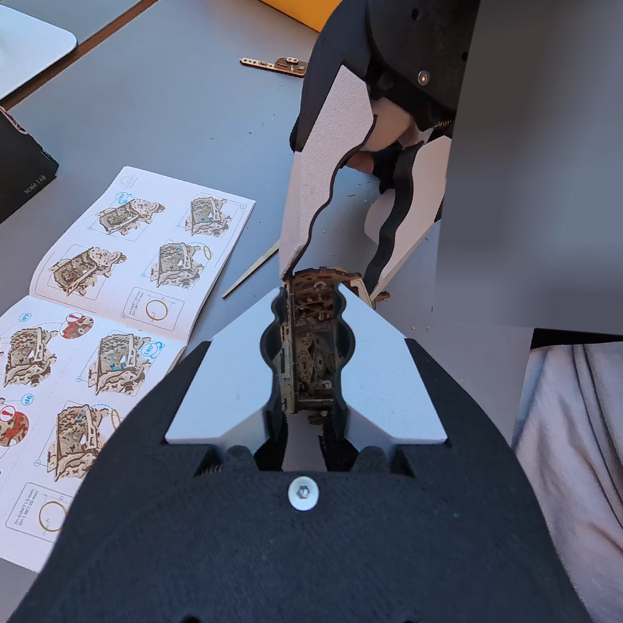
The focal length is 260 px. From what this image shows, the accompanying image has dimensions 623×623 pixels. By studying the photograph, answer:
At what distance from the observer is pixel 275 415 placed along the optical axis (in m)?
0.076

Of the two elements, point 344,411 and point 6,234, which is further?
point 6,234

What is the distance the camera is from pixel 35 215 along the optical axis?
24.4 cm

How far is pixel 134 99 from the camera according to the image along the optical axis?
0.302 meters

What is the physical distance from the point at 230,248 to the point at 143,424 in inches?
7.66

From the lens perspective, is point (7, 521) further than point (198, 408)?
Yes

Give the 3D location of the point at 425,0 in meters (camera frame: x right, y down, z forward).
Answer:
(0.050, -0.135, 0.114)

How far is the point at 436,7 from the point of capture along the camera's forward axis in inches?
4.54

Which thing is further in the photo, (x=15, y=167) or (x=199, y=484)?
(x=15, y=167)

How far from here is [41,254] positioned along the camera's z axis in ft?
0.758

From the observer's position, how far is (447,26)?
0.118 metres

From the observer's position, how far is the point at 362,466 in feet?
0.189

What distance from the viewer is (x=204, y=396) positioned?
0.074 metres

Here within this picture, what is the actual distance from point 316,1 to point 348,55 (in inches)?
13.82

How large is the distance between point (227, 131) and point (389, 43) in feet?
0.759

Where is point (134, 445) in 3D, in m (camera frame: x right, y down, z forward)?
(-0.042, 0.032, 0.062)

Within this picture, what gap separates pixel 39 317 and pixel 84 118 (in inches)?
9.30
